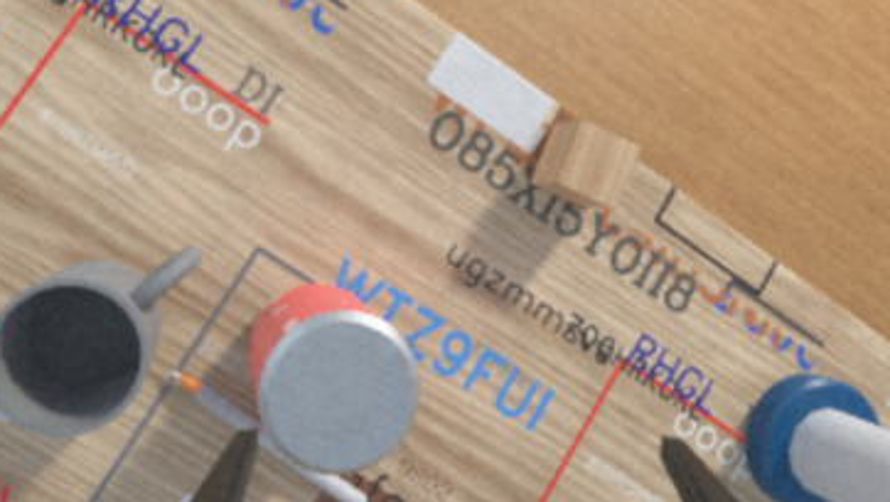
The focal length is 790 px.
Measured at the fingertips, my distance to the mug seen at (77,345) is 14 in.
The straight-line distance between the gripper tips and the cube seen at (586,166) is 13 in.
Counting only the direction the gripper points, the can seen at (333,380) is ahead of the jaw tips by 8 in.
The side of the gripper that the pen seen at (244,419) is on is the left.
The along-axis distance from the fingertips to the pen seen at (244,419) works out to 11 in.
